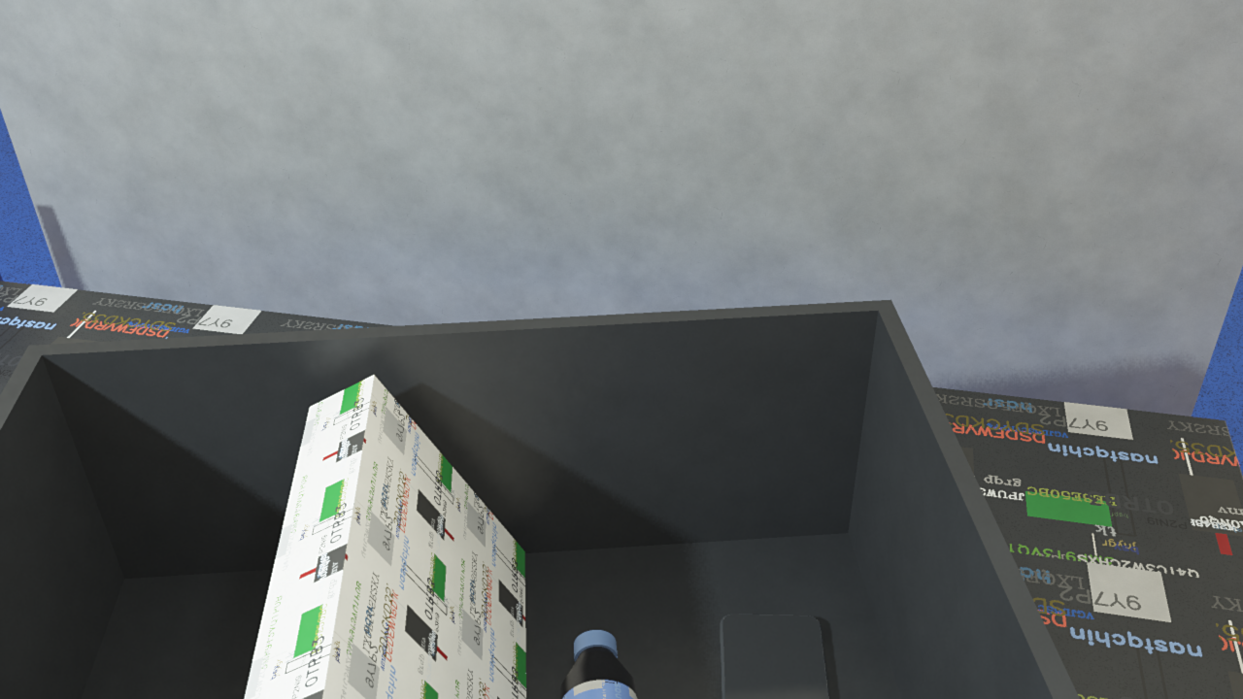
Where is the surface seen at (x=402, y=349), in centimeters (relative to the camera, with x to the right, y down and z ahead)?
(-15.2, 0.0, 82.1)

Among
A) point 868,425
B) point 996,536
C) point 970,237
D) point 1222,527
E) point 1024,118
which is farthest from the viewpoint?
point 970,237

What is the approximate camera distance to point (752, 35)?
1.079 meters

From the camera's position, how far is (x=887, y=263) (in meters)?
1.185

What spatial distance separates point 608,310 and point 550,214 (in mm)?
128

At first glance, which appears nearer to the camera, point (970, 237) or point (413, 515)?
point (413, 515)

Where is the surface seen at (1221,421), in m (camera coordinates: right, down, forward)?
(0.542, 0.065, 1.071)

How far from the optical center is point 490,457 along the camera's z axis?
884mm

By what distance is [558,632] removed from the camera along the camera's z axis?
0.879m

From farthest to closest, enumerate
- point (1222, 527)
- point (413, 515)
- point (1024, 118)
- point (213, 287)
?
point (213, 287) → point (1024, 118) → point (1222, 527) → point (413, 515)

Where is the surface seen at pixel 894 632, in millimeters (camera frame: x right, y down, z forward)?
(193, 200, 835)

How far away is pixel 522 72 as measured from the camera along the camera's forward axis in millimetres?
1148

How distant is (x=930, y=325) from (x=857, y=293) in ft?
0.270

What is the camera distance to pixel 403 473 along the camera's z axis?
78.0 centimetres

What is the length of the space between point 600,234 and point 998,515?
0.494 m

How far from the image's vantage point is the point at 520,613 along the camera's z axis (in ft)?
2.806

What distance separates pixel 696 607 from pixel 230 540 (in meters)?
0.362

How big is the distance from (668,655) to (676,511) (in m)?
0.119

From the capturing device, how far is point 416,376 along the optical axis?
0.836m

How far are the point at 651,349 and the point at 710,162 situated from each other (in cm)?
37.8

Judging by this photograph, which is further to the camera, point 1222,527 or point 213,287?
point 213,287

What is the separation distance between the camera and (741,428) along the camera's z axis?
0.886 metres
